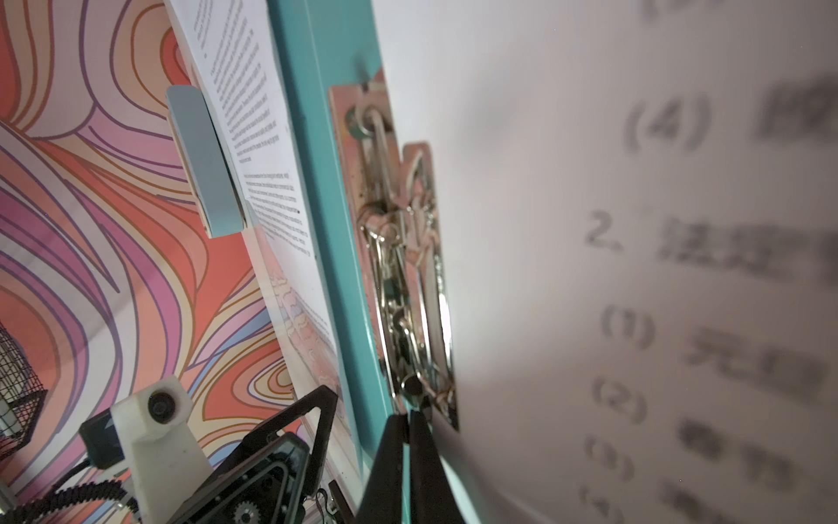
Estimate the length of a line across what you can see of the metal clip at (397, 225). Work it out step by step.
Physical size: about 8.1 cm
Edges: (373, 88), (430, 406)
Apparent size = sqrt((430 - 373)^2 + (406 - 88)^2) = 323 px
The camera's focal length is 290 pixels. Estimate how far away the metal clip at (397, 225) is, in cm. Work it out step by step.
Depth = focal length * physical size / apparent size = 290 * 8.1 / 323 = 7.3 cm
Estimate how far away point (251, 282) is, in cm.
51.5
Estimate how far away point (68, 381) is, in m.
0.406
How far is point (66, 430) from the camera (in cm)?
41.1
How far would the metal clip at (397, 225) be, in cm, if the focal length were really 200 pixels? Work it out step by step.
Depth = focal length * physical size / apparent size = 200 * 8.1 / 323 = 5.0 cm
